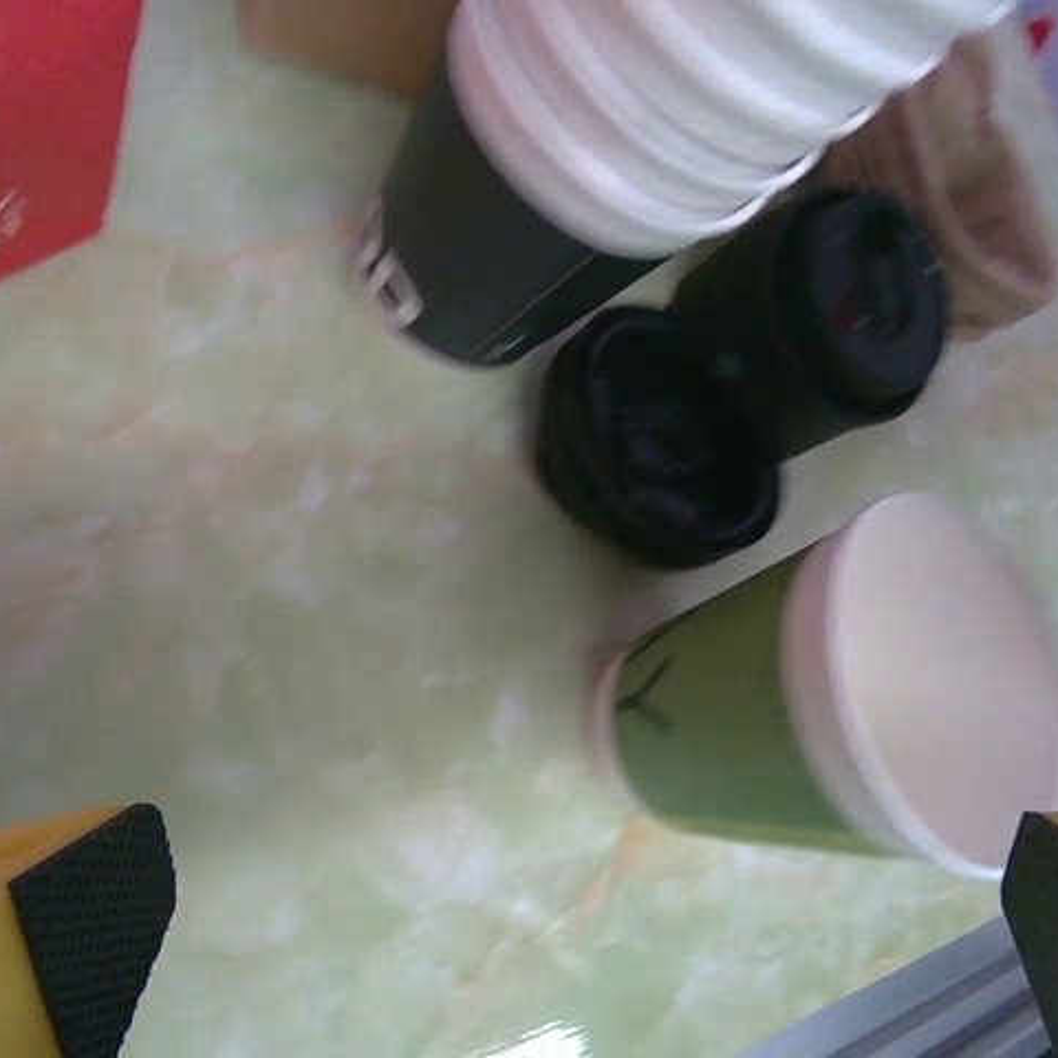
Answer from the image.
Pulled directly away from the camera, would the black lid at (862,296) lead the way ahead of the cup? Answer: Yes
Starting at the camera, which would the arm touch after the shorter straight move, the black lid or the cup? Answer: The cup
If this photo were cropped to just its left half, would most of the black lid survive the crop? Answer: No
